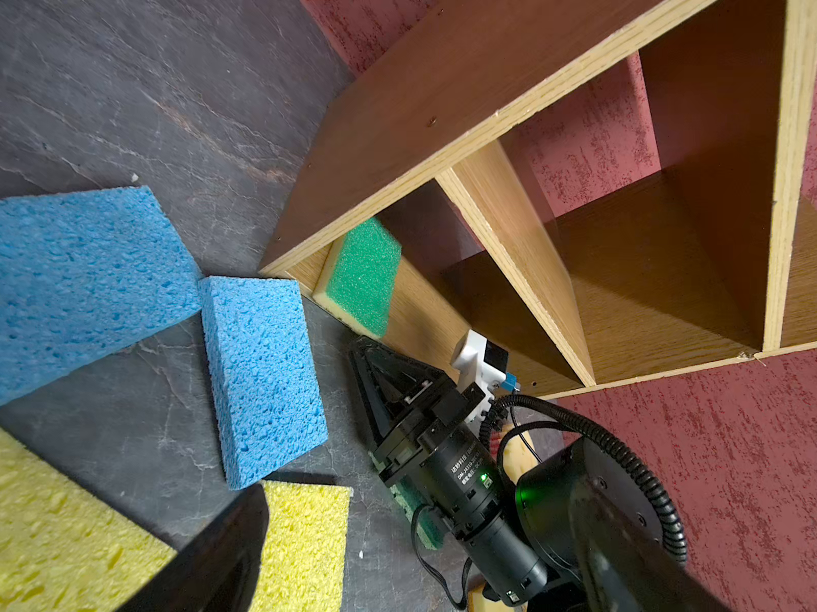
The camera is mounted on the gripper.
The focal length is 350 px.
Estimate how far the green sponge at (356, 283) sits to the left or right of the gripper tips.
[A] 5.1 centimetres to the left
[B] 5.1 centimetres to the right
A
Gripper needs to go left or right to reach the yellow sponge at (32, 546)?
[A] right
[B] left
B
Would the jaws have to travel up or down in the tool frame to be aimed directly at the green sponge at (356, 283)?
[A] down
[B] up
A
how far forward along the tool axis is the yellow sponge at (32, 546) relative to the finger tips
2.2 centimetres
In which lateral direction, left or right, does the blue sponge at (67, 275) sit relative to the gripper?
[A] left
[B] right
A
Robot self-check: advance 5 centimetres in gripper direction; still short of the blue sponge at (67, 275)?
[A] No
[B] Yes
B
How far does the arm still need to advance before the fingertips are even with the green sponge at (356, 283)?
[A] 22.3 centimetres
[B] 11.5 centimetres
A
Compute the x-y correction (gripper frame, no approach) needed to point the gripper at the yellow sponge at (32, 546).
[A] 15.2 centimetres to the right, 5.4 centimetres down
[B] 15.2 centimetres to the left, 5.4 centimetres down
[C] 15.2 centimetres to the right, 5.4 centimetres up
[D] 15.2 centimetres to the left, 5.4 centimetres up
B
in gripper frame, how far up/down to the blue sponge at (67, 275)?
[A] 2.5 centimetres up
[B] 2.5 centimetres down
A
